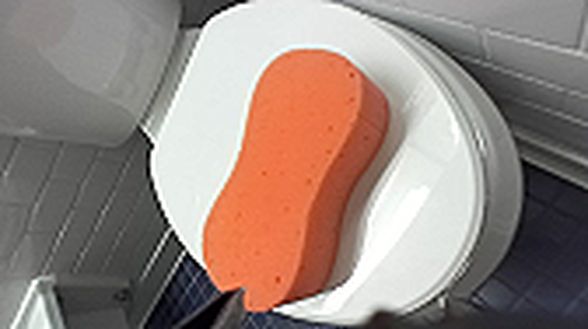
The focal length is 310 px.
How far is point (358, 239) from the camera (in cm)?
26.8
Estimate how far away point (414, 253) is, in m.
0.240
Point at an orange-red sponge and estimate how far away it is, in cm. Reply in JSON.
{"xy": [295, 176], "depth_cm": 24.5}
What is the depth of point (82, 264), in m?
0.891
